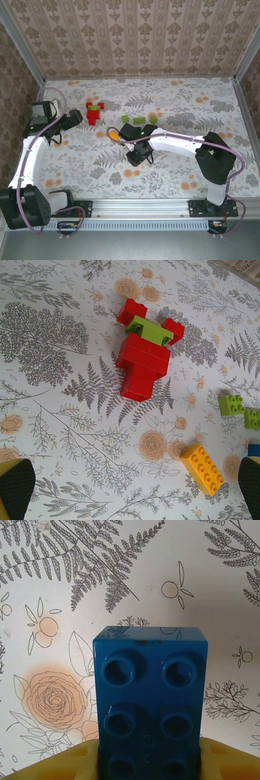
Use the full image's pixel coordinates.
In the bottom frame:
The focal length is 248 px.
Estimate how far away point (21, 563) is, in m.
0.124
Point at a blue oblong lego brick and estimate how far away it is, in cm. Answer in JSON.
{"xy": [151, 708], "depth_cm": 7.3}
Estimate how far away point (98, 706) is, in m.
0.074
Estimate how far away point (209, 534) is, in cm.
11.2
